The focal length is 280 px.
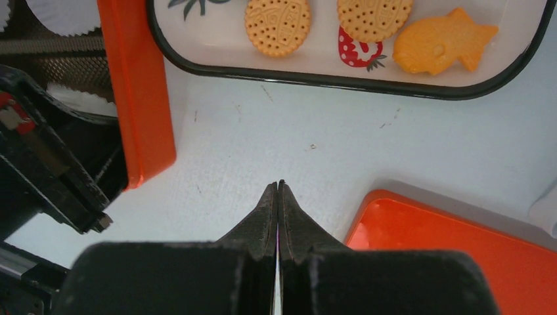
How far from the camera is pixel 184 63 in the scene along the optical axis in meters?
0.226

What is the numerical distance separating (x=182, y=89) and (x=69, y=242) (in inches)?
9.32

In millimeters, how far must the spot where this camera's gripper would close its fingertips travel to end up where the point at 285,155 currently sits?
95

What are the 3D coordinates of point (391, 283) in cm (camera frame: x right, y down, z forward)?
(1.2, 1.4, 3.1)

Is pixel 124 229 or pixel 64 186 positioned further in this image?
pixel 124 229

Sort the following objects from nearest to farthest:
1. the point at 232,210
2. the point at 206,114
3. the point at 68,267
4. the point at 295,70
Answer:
1. the point at 295,70
2. the point at 206,114
3. the point at 232,210
4. the point at 68,267

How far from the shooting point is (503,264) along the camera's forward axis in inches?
9.19

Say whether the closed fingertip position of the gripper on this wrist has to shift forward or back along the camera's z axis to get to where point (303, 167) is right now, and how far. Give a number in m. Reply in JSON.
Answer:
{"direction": "forward", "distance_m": 0.093}

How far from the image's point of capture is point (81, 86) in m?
0.252

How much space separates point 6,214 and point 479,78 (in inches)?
11.66

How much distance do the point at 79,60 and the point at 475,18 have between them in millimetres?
311

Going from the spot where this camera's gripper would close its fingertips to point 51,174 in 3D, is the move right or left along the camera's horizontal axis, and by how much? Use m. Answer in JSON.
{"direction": "left", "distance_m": 0.119}

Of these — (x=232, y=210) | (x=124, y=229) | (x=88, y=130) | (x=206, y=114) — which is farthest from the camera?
(x=124, y=229)

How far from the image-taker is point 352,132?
8.90 inches

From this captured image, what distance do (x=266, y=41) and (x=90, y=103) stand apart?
17.3 cm

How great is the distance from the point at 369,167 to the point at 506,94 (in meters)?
0.107

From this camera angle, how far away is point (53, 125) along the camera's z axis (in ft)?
0.531

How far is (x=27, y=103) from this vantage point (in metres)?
0.134

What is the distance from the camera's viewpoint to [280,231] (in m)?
0.087

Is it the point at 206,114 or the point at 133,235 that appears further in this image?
the point at 133,235

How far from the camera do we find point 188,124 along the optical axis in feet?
0.818

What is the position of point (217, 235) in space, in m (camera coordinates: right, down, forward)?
(-0.062, 0.077, 0.278)

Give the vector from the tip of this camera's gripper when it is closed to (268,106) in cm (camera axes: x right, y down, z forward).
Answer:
(-0.9, -5.8, 8.2)

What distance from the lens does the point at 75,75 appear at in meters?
0.249

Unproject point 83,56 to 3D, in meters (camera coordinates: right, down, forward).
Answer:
(-0.171, -0.087, 0.242)

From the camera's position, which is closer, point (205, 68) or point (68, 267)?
point (205, 68)

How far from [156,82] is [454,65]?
226mm
